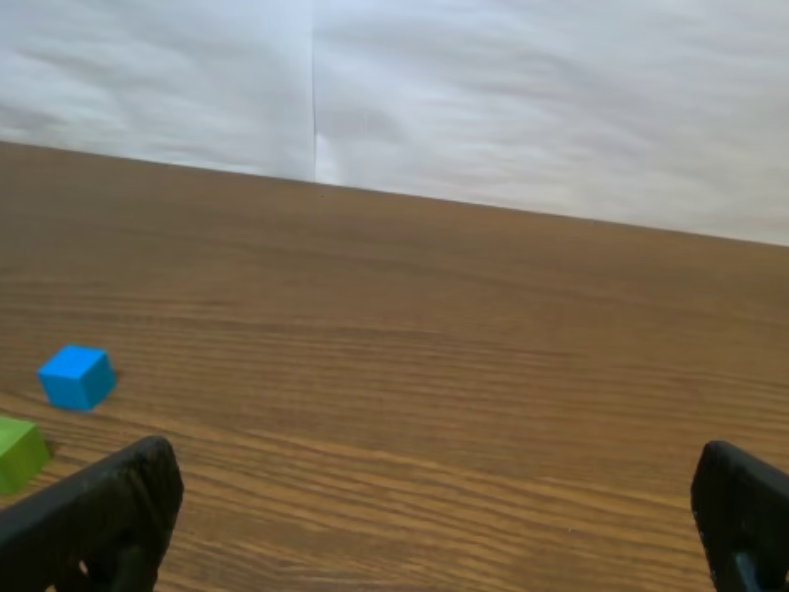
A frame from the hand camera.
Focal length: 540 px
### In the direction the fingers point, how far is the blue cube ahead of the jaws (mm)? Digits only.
177

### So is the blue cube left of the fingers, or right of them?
left

